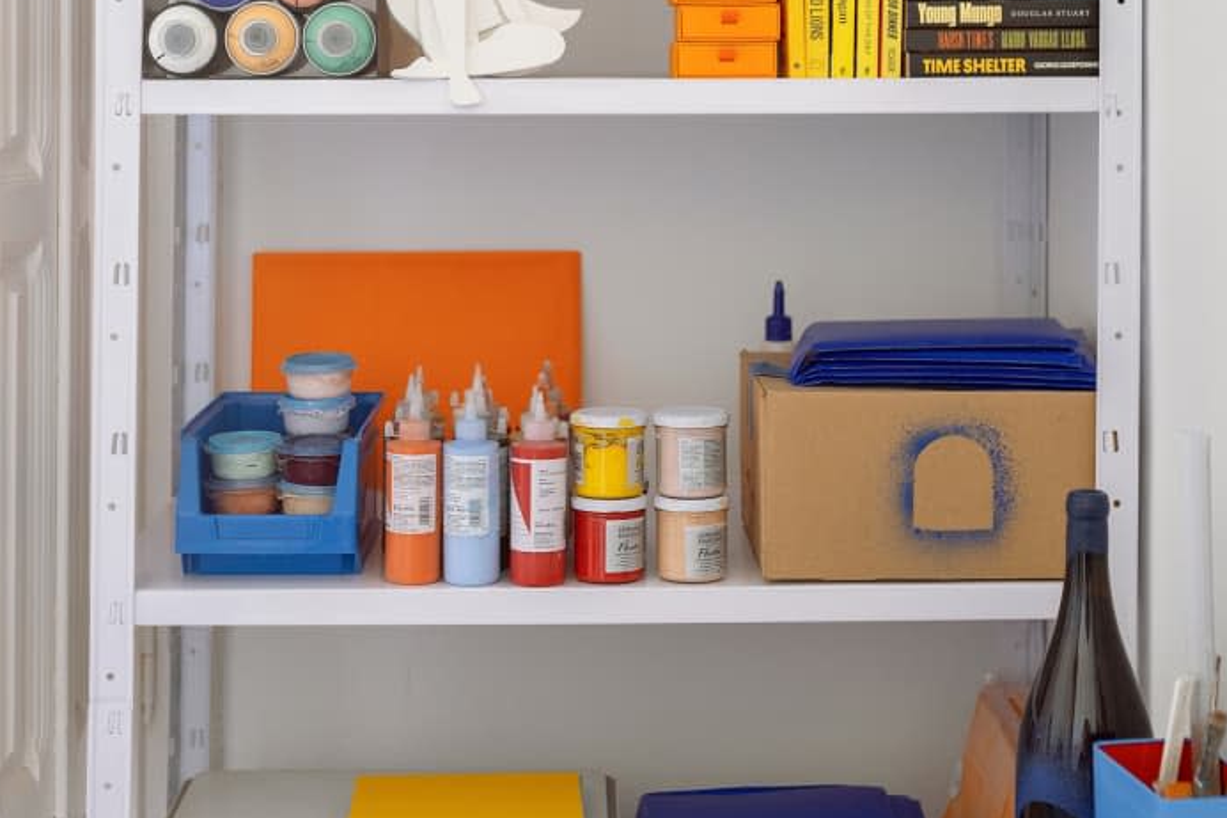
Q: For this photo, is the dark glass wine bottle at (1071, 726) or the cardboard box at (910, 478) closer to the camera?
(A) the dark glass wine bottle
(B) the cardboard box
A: A
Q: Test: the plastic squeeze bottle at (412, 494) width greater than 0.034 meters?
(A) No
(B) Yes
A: B
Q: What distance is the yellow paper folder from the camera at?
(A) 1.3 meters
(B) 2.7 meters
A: B
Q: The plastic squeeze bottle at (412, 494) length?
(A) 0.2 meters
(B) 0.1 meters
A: A
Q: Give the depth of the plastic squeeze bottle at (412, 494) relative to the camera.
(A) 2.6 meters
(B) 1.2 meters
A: A
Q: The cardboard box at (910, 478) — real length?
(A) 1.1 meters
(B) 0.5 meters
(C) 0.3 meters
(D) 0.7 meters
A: C
